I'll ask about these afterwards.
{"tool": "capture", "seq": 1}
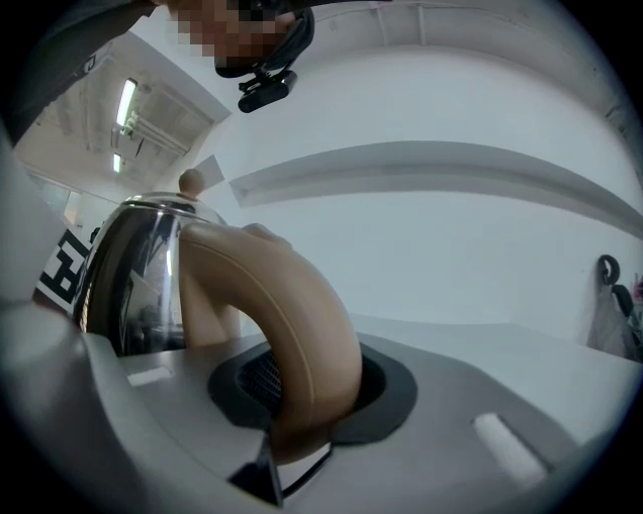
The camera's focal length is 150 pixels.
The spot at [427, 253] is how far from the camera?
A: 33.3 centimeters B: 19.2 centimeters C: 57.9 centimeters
C
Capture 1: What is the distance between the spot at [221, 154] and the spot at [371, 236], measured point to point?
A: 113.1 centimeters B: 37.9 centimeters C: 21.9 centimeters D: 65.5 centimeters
A
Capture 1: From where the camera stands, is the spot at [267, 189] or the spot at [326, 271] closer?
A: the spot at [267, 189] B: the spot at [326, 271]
B
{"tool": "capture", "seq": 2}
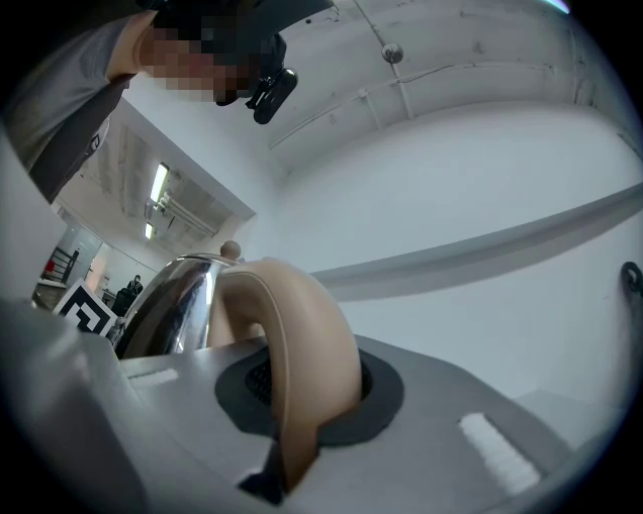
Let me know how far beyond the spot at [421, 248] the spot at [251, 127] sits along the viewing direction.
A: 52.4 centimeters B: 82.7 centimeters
B
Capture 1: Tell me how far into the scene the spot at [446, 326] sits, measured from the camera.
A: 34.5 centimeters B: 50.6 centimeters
B
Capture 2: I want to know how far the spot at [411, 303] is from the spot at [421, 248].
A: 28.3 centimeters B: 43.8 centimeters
A
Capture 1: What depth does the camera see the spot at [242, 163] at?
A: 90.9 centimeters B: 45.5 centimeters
A
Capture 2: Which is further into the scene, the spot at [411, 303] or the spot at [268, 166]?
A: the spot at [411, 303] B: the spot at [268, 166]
B
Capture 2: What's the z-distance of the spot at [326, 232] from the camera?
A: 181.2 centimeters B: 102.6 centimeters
B
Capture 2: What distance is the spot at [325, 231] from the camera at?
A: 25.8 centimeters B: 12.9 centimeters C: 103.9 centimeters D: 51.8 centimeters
C
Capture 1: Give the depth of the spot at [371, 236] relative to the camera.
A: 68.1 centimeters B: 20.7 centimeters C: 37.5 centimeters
A
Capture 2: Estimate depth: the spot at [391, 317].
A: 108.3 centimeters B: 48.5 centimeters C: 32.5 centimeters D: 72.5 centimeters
D
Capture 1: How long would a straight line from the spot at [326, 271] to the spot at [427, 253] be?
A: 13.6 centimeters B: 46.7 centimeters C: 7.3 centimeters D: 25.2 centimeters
B
